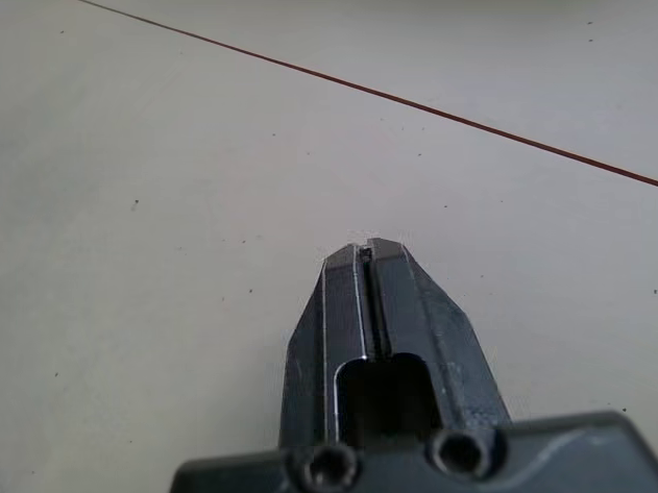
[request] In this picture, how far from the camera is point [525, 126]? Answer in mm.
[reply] 139
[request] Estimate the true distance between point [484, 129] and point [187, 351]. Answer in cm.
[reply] 12.3
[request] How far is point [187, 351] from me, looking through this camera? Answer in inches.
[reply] 4.8
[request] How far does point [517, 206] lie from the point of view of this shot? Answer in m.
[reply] 0.121
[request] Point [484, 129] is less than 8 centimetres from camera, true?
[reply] No
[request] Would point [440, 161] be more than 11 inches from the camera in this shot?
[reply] No
